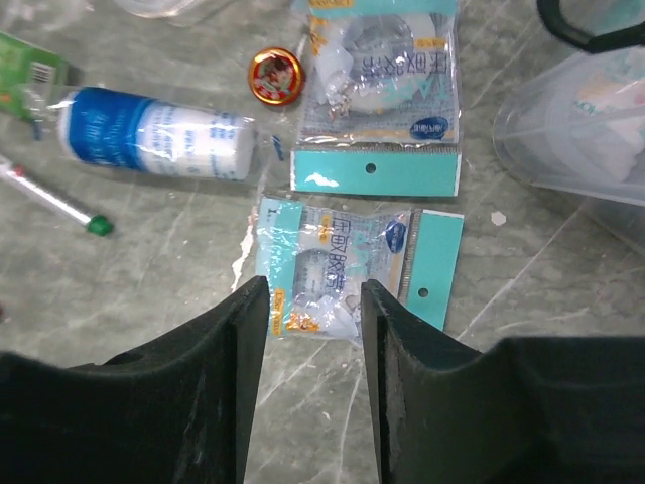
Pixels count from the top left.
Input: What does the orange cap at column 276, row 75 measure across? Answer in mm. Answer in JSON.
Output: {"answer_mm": 26}
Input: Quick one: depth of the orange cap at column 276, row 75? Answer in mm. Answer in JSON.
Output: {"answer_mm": 183}
